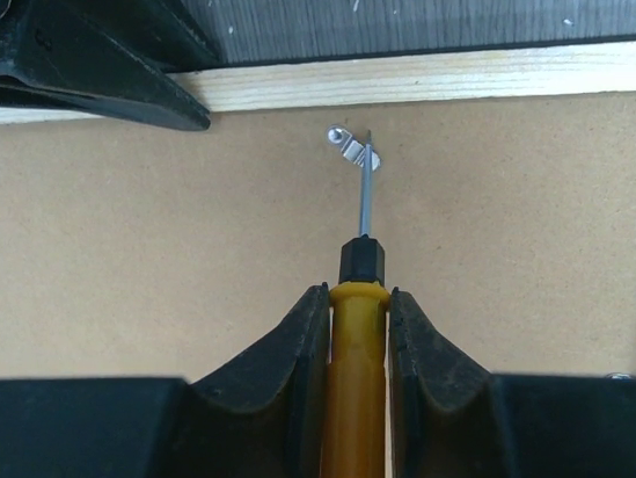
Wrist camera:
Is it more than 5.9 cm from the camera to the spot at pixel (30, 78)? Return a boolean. True
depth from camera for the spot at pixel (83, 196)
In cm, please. Approx. 22.9 cm
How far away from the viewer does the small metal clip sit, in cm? Approx. 18.2 cm
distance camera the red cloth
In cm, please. Not visible
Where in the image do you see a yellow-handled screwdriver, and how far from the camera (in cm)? (360, 339), 12.5 cm
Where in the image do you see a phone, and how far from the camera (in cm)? No phone in view
